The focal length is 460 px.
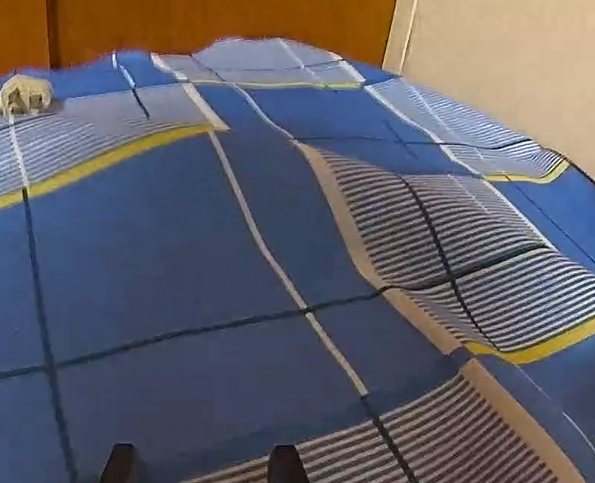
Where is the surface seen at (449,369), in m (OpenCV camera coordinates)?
(0.057, 0.044, 0.160)

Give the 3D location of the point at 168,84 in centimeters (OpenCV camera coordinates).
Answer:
(-9.7, -13.0, 34.9)

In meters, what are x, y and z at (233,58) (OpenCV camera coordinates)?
(-0.054, -0.182, 0.428)

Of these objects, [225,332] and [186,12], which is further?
[186,12]

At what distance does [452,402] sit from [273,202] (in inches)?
4.60

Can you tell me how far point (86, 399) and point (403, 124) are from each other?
331 mm

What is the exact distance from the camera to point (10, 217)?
18.7 cm

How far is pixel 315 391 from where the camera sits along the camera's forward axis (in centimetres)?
14.6

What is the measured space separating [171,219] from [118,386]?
0.288 feet

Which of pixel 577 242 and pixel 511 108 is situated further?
pixel 511 108

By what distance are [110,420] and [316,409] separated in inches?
2.55

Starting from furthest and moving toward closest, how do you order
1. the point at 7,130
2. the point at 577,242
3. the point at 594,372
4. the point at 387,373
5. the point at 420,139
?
1. the point at 420,139
2. the point at 577,242
3. the point at 7,130
4. the point at 594,372
5. the point at 387,373

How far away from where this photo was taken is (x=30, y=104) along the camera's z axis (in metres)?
0.268

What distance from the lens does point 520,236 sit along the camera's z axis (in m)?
0.216

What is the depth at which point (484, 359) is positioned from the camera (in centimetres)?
15.9

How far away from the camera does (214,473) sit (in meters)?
0.115

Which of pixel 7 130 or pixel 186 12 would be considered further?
pixel 186 12

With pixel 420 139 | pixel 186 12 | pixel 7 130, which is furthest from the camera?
pixel 186 12

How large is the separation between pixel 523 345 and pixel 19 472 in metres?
0.204

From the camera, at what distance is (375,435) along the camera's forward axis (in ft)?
0.449

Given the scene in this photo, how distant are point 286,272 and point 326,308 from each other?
2.4 centimetres

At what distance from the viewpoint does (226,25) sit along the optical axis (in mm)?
449

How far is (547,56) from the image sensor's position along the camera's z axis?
15.49 inches
